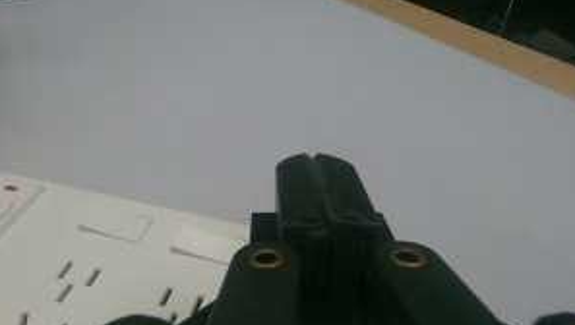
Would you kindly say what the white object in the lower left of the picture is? It is a power strip with sockets and switches.
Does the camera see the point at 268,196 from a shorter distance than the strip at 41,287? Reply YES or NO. NO
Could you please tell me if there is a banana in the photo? No, there is no banana in the photo.
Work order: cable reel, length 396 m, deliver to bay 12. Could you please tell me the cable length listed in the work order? 396 m
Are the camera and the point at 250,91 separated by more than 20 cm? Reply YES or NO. YES
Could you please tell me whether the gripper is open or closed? It looks closed.
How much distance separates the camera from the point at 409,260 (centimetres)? 7.3
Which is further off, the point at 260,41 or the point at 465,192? point at 260,41
